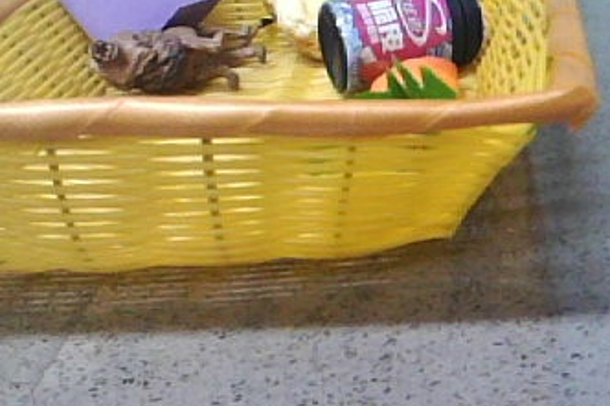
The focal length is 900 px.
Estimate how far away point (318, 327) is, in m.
0.300
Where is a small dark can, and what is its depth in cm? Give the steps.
Location: (375, 32)
Endpoints: (323, 51), (481, 12)
Apparent size = √((481 - 323)² + (51 - 12)²) = 163 px
Physical size ≈ 8.6 cm
Distance = focal length · physical size / apparent size = 900 · 8.6 / 163 = 47.5 cm
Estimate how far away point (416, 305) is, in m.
0.306
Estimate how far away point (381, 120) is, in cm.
24.7
